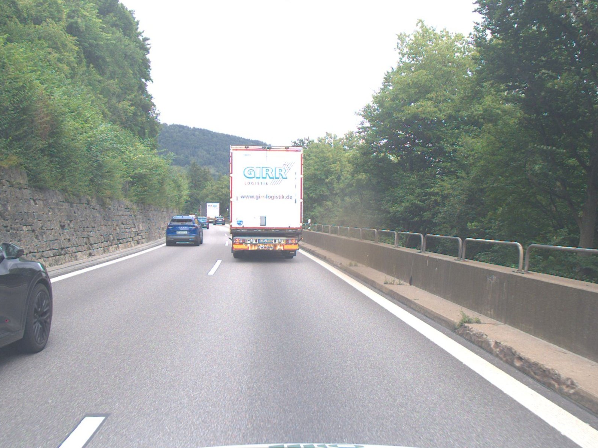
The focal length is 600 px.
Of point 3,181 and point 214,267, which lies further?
point 214,267

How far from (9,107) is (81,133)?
6.64 meters

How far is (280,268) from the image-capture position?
18.9 metres

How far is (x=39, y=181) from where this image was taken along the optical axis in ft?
57.3

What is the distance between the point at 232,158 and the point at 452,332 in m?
13.1

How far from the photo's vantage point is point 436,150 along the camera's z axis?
30.0 metres

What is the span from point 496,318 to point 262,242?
1246cm

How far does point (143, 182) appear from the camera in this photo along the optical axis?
35683mm

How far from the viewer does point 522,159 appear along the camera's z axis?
21186 mm

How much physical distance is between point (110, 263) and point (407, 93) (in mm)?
17483

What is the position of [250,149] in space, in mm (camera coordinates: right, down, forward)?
(-1637, -2393, 20324)

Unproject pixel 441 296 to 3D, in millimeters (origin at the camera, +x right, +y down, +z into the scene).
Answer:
(2714, 1314, 11614)

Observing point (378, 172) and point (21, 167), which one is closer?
point (21, 167)

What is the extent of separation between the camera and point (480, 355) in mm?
7038

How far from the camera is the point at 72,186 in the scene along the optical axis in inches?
833

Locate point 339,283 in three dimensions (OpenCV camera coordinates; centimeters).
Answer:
(98, 140, 1486)

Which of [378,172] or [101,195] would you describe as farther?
[378,172]

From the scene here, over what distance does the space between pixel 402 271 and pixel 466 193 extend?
14247 millimetres

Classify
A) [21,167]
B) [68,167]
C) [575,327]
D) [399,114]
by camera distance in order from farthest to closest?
[399,114] > [68,167] > [21,167] > [575,327]

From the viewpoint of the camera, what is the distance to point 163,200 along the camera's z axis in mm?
49838

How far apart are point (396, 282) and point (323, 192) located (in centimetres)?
5320

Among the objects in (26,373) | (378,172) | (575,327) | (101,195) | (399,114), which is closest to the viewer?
(26,373)

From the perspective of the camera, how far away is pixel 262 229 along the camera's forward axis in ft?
66.9
